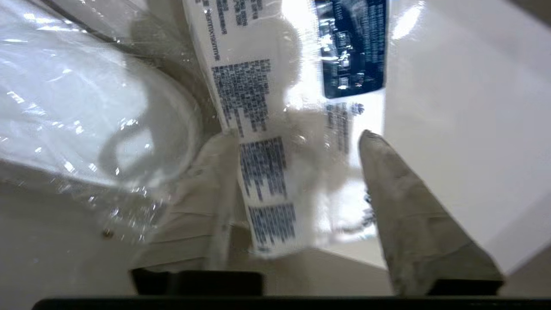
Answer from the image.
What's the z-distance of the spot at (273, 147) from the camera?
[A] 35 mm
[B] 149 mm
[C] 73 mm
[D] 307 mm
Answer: [B]
